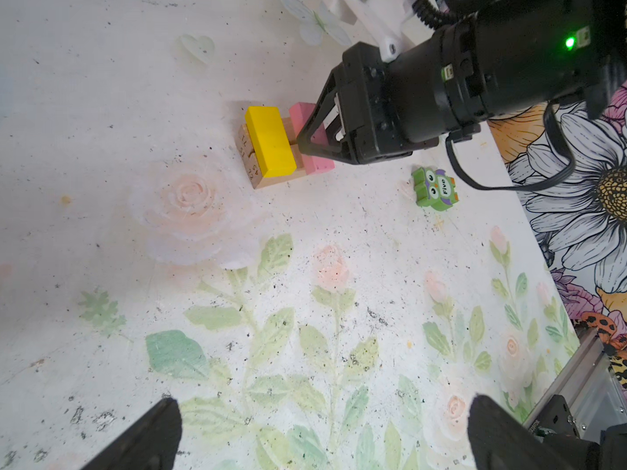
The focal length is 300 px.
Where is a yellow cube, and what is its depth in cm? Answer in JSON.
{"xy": [268, 134], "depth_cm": 27.3}
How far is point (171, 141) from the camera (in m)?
0.272
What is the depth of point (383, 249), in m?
0.365
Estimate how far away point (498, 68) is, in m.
0.157
